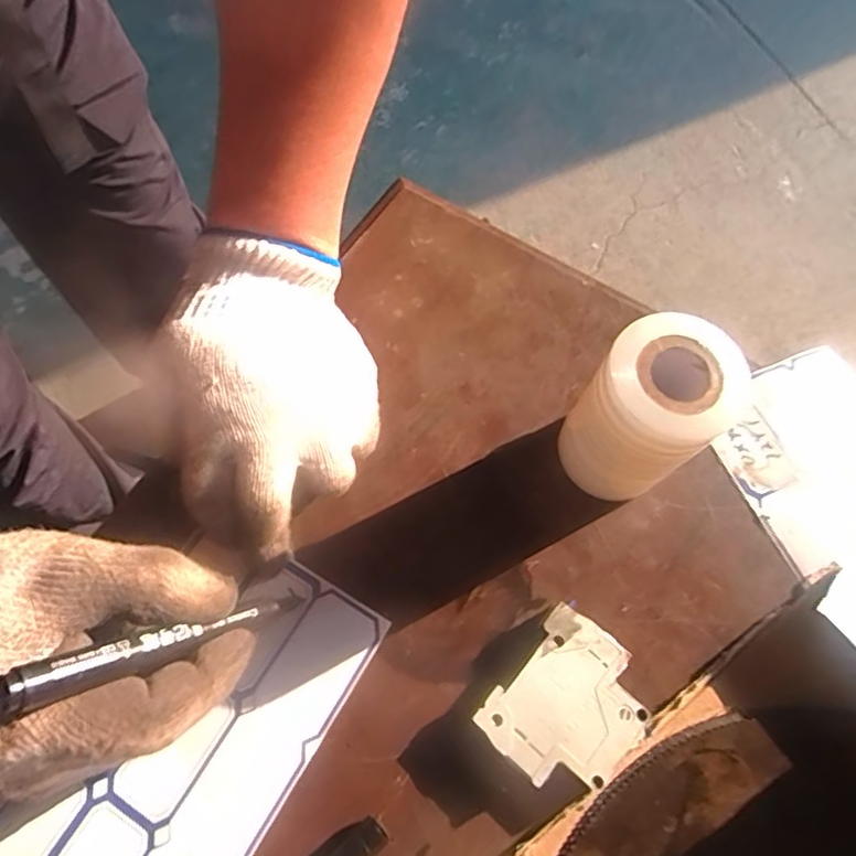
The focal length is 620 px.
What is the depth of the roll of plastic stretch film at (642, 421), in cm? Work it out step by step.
Opposite edges: (723, 331), (572, 482)
Real size ≈ 11.1 cm
Apparent size = √((723 − 572)² + (482 − 331)²) = 214 px
Depth = focal length × real size / apparent size = 620 × 11.1 / 214 = 32.2 cm
